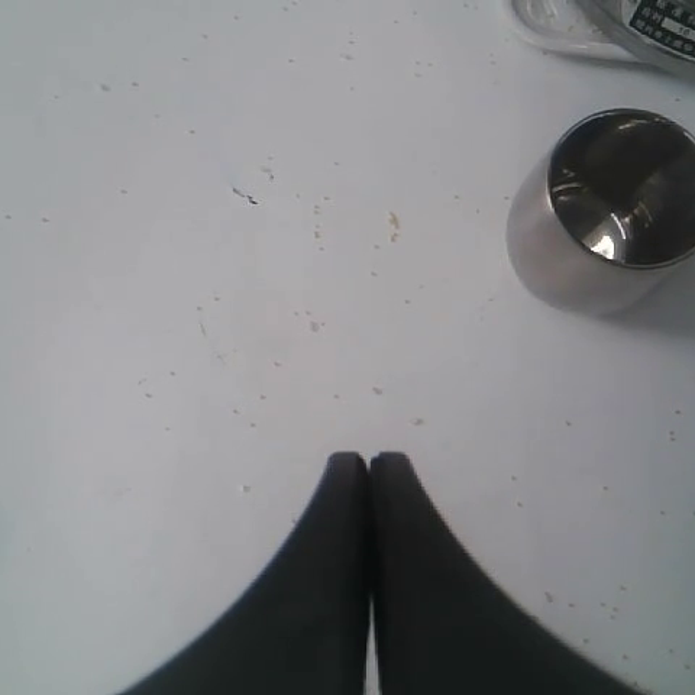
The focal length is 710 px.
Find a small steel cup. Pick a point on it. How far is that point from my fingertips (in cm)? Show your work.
Where the fingertips would meet: pixel (367, 505), depth ~ 12.0 cm
Small steel cup: pixel (617, 206), depth ~ 33.1 cm
Forward = object depth - fingertip depth = 33.1 - 12.0 = 21.1 cm
Right of the fingertips ~ 11.8 cm
Down from the fingertips ~ -8.2 cm
Total distance = sqrt(forward**2 + right**2 + down**2) = sqrt(21.1**2 + 11.8**2 + (-8.2)**2) = 25.5 cm
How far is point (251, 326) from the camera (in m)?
0.329
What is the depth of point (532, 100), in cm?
36.5
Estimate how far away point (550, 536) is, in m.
0.306
